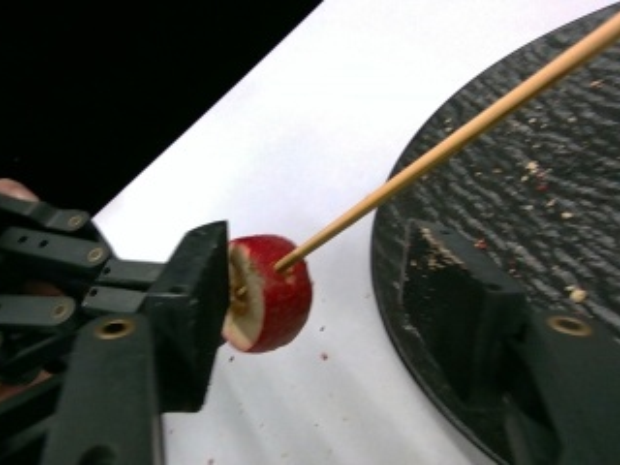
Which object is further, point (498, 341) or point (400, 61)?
point (400, 61)

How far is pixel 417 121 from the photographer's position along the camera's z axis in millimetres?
256

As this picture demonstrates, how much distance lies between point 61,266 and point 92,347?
9.9 cm

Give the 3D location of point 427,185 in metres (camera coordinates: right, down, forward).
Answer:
(0.053, -0.022, 0.195)

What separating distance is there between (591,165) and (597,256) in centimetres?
4.1

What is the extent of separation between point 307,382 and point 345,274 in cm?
5.6

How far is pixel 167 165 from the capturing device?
42.1 cm

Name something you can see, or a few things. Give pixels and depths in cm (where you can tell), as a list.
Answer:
- red fruit slice (266, 291): 11.6 cm
- wooden skewer (481, 121)

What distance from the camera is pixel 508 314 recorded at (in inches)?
2.82

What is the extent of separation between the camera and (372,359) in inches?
7.07

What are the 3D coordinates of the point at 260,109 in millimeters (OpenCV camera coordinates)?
(-46, -113, 384)

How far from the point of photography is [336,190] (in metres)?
0.258

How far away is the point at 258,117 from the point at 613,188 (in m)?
0.283

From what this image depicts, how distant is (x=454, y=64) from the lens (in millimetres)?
270

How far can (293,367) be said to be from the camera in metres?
0.200

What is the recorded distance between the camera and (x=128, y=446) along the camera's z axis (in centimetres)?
4.6

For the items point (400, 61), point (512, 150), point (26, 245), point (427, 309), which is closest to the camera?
point (427, 309)

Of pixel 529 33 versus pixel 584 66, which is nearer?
pixel 584 66
